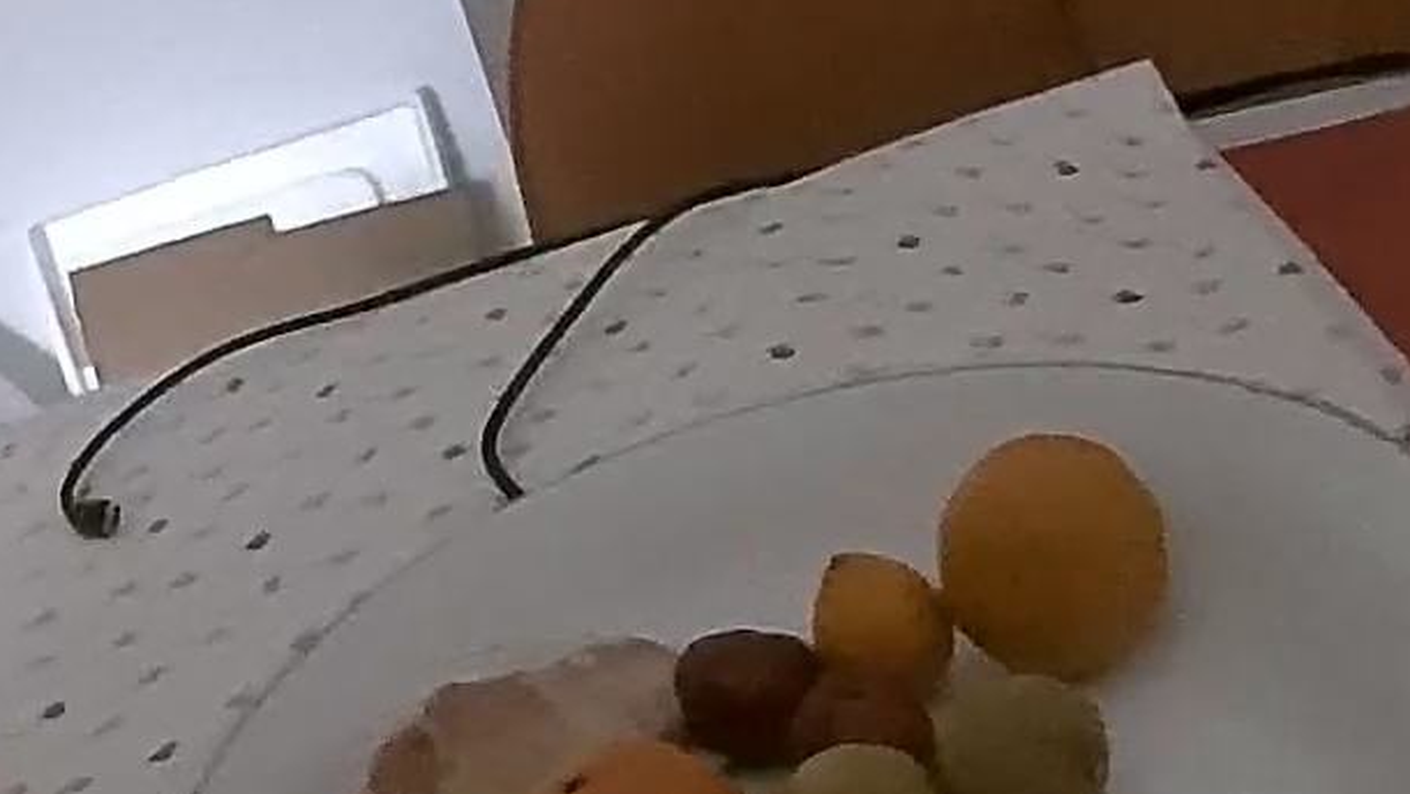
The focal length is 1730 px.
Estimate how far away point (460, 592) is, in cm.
31.1
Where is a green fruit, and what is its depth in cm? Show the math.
Pixel: (1023, 742)
Opposite edges: (940, 772), (1108, 772)
Size in pixels = 1108 - 940 = 168 px
True size ~ 2.5 cm
Depth = focal length * true size / size in pixels = 1730 * 2.5 / 168 = 25.7 cm
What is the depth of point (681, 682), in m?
0.286
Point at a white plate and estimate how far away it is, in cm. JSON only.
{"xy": [1341, 721], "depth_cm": 23.6}
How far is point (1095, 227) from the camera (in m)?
0.454
